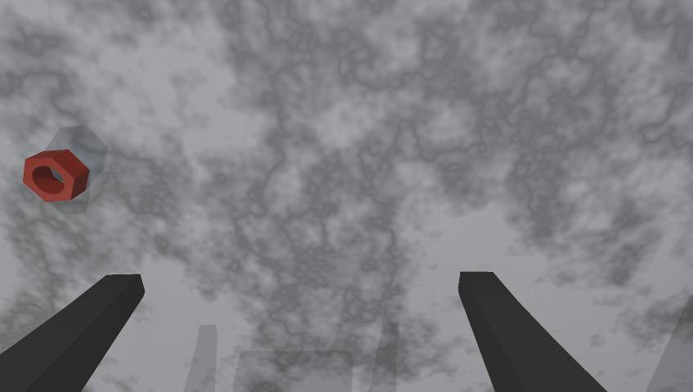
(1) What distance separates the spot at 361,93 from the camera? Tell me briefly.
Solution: The distance between the lens and the spot at 361,93 is 12.3 cm.
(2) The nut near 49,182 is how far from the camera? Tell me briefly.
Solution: Relative to the camera, the nut near 49,182 sits at a depth of 13.6 cm.
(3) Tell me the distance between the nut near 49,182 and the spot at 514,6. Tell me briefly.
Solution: The distance from the nut near 49,182 to the spot at 514,6 is 16.5 cm.
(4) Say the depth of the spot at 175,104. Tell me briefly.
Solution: The camera is separated from the spot at 175,104 by 12.6 cm.
